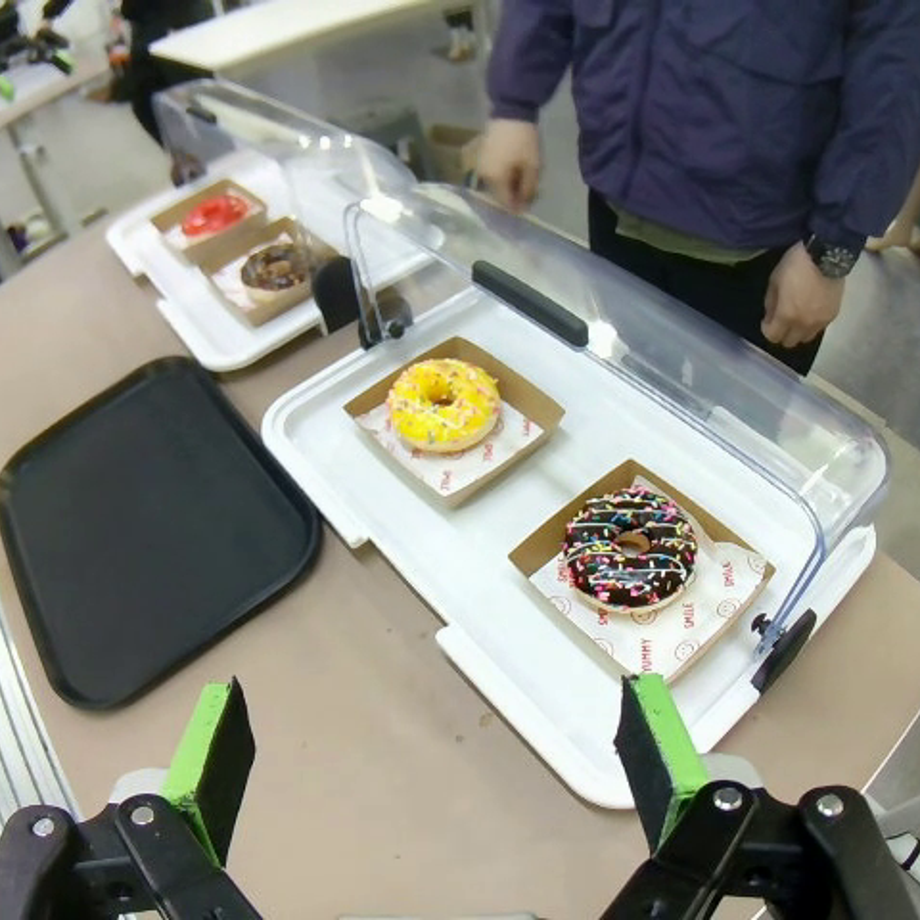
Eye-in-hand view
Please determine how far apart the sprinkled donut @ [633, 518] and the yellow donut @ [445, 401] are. 19.4 centimetres.
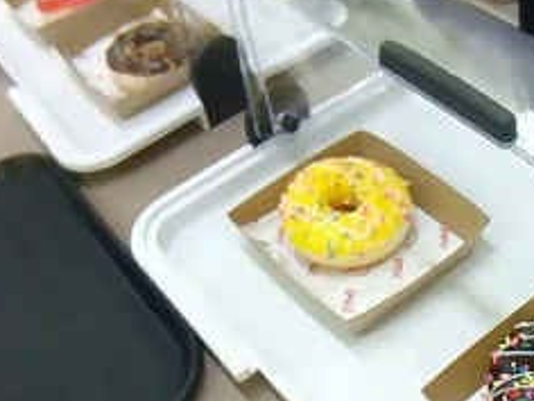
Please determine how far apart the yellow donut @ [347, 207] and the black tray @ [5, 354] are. 27.7 centimetres.
